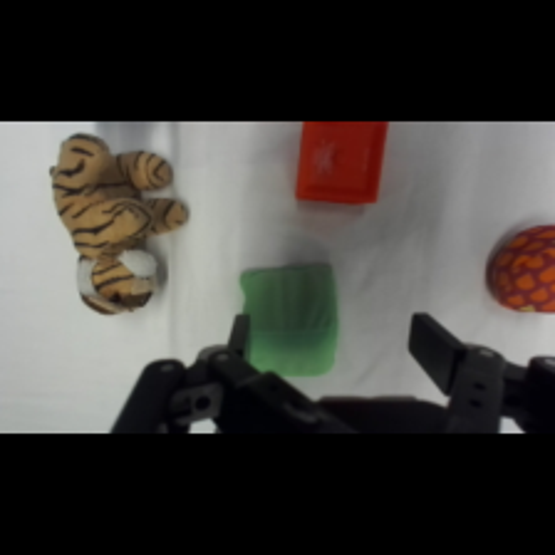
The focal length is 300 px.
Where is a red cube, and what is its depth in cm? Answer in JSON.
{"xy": [338, 162], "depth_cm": 20.3}
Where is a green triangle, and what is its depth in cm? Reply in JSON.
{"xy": [288, 318], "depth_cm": 23.7}
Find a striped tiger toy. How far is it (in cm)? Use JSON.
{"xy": [112, 221], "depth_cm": 21.1}
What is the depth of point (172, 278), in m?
0.280
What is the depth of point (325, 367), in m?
0.254
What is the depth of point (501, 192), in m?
0.248
